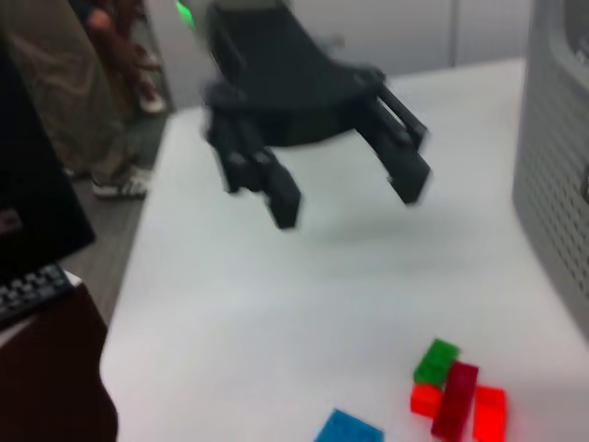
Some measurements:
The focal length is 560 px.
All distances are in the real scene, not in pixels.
Prompt: The spot at pixel (228, 339) and the spot at pixel (172, 251): distance?
Response: 11.4 centimeters

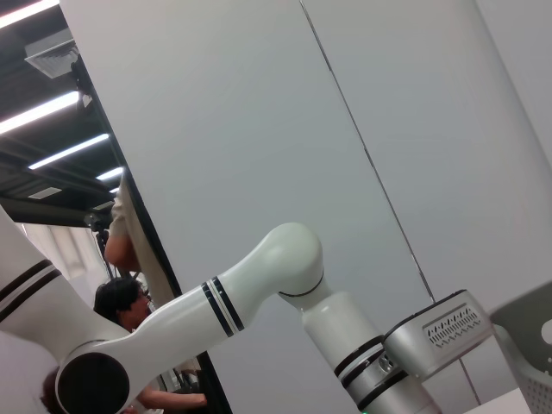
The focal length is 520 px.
Prompt: The spot at pixel (379, 222) and the spot at pixel (454, 170): distance?
Response: 15.5 centimeters

